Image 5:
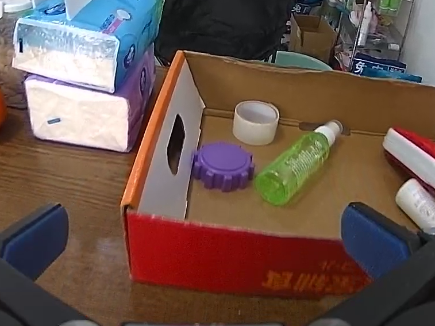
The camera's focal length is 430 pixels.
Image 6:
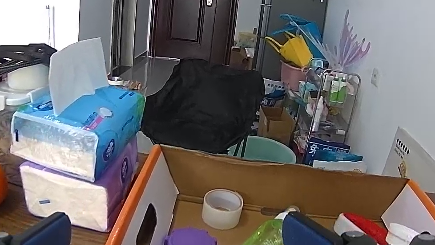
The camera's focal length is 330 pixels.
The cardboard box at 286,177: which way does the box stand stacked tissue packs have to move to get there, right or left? Right
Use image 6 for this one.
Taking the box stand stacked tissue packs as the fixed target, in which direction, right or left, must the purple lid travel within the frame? Left
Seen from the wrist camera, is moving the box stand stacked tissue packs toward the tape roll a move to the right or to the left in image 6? Right
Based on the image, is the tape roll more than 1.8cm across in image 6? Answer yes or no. Yes
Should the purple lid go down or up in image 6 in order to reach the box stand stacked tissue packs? Up
